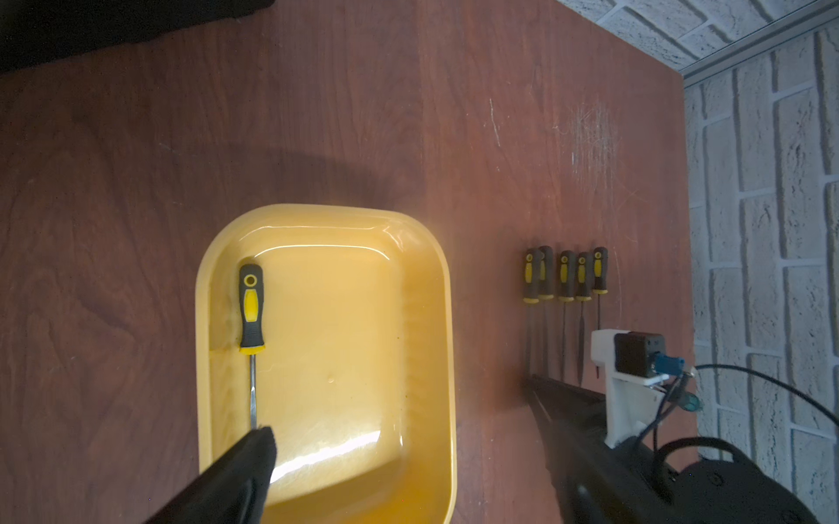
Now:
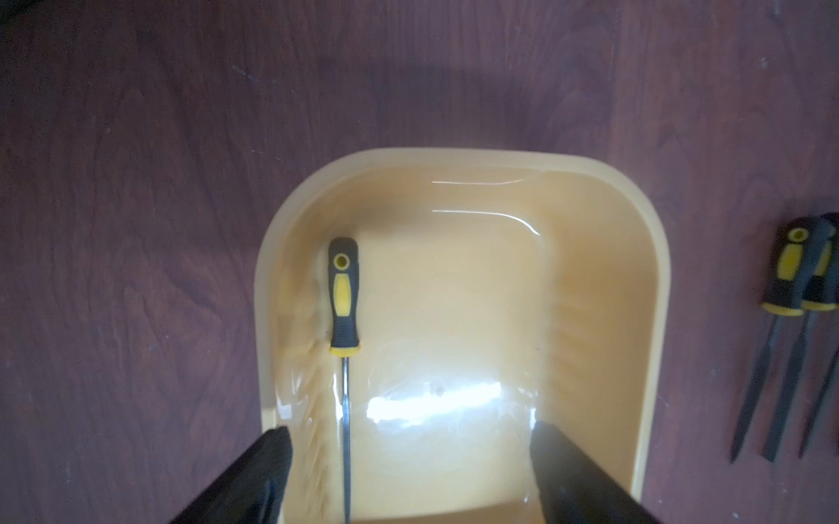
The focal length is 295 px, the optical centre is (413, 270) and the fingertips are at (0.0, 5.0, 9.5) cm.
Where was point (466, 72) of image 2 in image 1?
[336, 161]
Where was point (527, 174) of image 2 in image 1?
[376, 223]
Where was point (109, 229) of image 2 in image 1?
[18, 262]
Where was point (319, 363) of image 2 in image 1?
[230, 363]
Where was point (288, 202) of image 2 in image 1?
[216, 238]
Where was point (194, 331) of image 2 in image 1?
[104, 350]
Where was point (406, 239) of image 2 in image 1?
[299, 263]
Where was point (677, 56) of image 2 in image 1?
[456, 162]
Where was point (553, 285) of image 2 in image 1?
[403, 291]
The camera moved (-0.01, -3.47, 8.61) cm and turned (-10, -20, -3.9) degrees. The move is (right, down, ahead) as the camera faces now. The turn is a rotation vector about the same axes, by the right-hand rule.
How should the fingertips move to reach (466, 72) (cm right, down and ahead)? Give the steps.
In image 1: (336, 161)
Lens distortion: small
With the camera's turn undone = (336, 161) rotated by (10, 20, 3.9) degrees = (449, 99)
Disparity in y = 99 − 72 = 27 px
Pixels from centre = 99 − 270 = -171 px
Depth = (focal length × move down − pixels from centre × move ahead) / disparity = (295 × (-3.47) − (-171) × 8.61) / 27 = (-1023.65 − (-1472.31)) / 27 = 448.66 / 27 = 16.6 cm
Right of the camera ≈ 3.0 cm
Down from the camera ≈ -10.5 cm
From the fingertips = (right, down, depth) − fingertips = (3.0, -10.5, 16.6) − (0.0, 5.0, 9.5) = (3.0, -15.5, 7.1) cm
Between the fingers? no
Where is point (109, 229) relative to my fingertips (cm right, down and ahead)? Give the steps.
In image 1: (18, 262)
Lens distortion: small
With the camera's turn undone = (18, 262) rotated by (10, 20, 3.9) degrees = (217, 202)
Disparity in x = 217 − 109 = 108 px
Pixels from centre = 217 − 413 = -196 px
Depth = (focal length × move right − pixels from centre × move ahead) / disparity = (295 × (-0.01) − (-196) × 8.61) / 108 = (-2.95 − (-1687.56)) / 108 = 1684.61 / 108 = 15.6 cm
Right of the camera = (x − centre x) × depth / focal length = (109 − 413) × 15.6 / 295 = -16.1 cm
Down from the camera = (y − centre y) × depth / focal length = (229 − 270) × 15.6 / 295 = -2.2 cm
From the fingertips = (right, down, depth) − fingertips = (-16.1, -2.2, 15.6) − (0.0, 5.0, 9.5) = (-16.1, -7.2, 6.1) cm
Between the fingers? no
